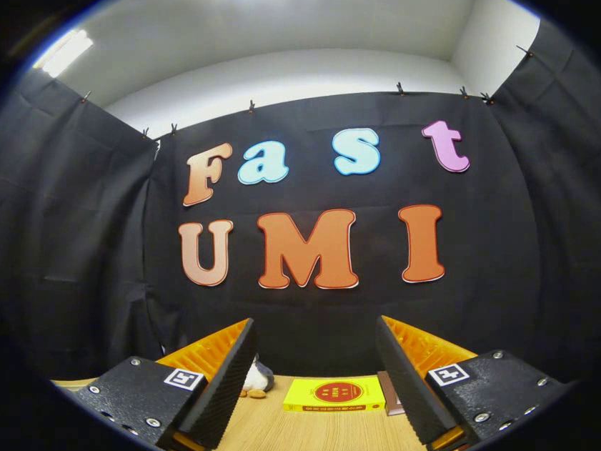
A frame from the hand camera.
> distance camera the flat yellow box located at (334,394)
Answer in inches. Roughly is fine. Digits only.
18
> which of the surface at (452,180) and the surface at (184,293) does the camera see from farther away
surface at (184,293)
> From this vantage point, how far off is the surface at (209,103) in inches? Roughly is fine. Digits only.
50
